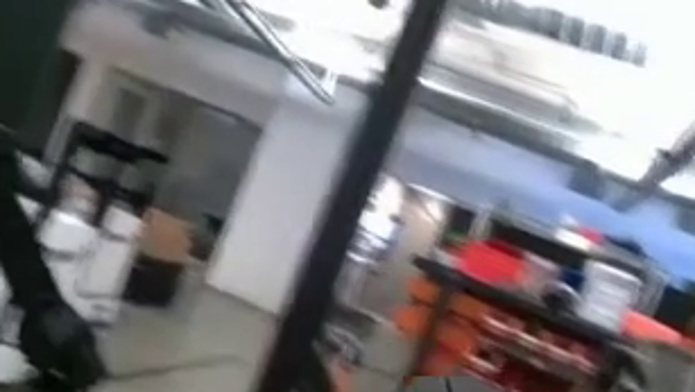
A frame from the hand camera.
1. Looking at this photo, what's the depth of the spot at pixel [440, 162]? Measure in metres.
4.825 m.
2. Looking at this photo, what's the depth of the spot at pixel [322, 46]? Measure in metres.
5.257 m.
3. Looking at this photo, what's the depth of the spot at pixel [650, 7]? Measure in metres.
3.683 m.
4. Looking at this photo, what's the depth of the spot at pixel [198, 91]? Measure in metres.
5.204 m.
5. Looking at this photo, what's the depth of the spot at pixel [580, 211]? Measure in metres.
4.756 m.
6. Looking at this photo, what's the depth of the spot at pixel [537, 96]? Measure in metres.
4.899 m.
